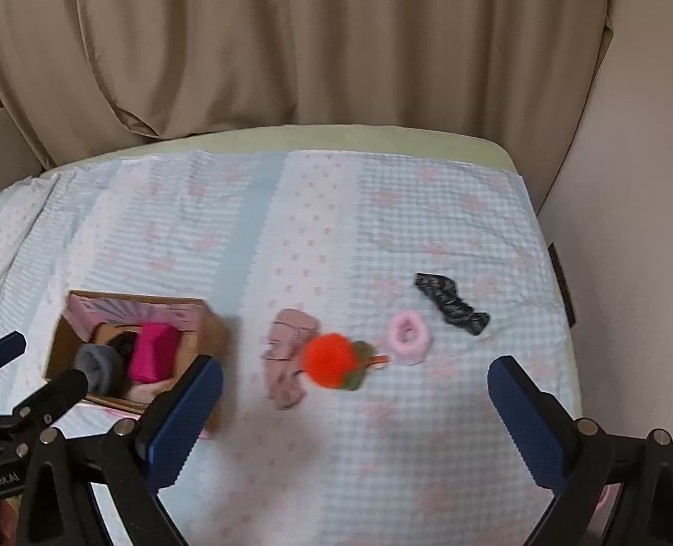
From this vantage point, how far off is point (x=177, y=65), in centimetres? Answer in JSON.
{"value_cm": 63.3}
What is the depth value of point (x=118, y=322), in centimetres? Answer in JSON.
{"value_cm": 46.6}
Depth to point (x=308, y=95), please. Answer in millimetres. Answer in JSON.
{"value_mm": 736}
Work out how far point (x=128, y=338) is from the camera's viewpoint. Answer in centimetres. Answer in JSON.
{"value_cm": 44.9}
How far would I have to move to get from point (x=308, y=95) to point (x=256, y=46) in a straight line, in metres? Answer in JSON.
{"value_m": 0.198}
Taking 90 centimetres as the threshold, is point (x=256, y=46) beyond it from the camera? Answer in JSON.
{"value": false}
